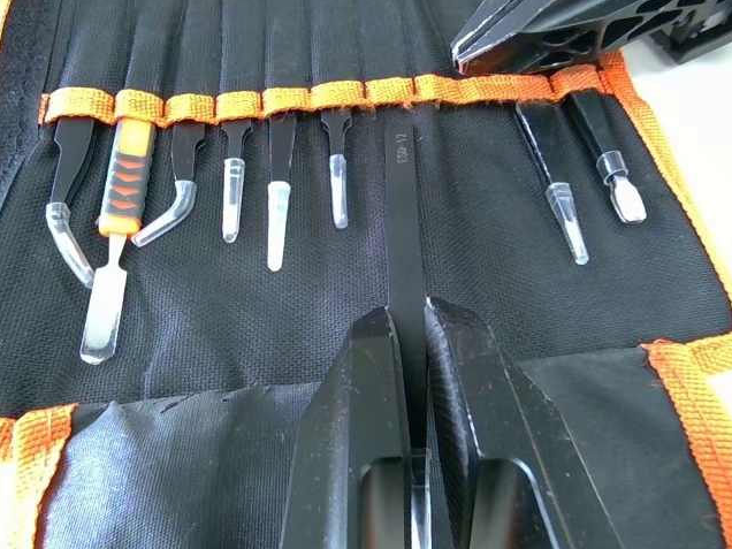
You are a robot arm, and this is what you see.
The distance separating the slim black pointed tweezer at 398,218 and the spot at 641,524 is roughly 9.7 centimeters.
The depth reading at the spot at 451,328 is 7.9 centimeters.
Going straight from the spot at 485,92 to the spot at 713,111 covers 8.9 centimeters.
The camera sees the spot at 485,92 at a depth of 15.8 centimeters.
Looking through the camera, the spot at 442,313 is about 8.6 centimeters away.
